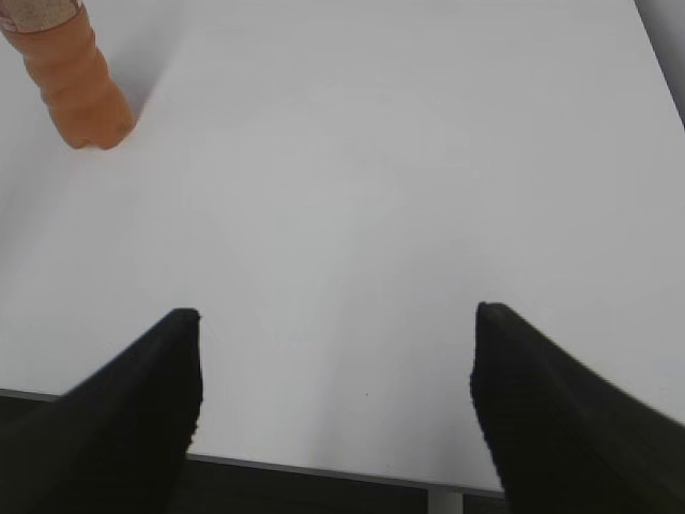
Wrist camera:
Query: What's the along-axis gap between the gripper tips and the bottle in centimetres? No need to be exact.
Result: 32 cm
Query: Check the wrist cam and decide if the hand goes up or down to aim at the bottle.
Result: up
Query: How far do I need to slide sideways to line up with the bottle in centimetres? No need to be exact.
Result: 20 cm left
